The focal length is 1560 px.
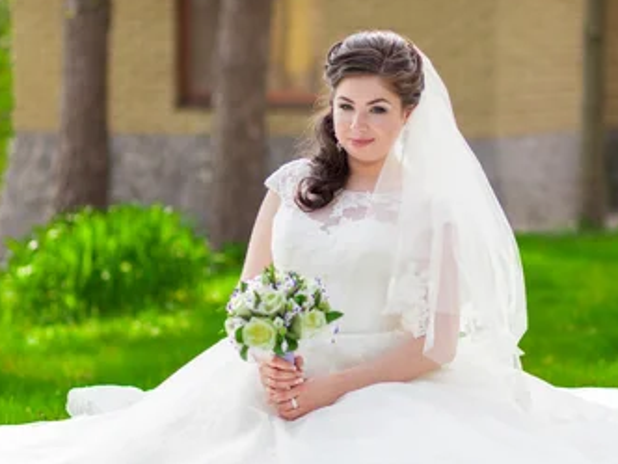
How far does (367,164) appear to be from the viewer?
18.7 feet

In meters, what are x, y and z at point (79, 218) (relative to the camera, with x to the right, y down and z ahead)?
(-1.66, -0.09, 11.30)

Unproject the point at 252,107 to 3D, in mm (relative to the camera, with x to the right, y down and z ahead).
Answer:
(-515, -1132, 14161)

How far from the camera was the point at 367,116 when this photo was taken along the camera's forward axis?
5.49 metres

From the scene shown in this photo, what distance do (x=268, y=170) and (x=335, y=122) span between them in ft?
35.0

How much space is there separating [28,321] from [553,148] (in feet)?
27.4

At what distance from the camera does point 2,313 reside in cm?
1080

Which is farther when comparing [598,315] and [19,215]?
[19,215]

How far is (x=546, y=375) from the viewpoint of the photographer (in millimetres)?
8048

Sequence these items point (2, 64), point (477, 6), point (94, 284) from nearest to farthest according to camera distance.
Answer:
1. point (94, 284)
2. point (477, 6)
3. point (2, 64)

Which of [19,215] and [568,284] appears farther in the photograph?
[19,215]

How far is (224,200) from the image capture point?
46.8 feet

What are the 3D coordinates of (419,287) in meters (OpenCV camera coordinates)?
(0.39, 0.20, 5.45)

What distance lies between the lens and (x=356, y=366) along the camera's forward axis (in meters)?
5.50

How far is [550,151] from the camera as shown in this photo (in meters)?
17.3

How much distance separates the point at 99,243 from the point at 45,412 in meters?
3.98

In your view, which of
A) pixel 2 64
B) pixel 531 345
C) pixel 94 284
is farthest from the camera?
pixel 2 64

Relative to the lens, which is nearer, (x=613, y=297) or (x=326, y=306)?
(x=326, y=306)

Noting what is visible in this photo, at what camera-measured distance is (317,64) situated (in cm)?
1714

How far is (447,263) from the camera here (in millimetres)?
5429

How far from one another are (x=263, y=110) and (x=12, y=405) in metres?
7.35

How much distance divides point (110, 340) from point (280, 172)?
4086 mm

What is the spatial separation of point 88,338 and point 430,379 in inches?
178
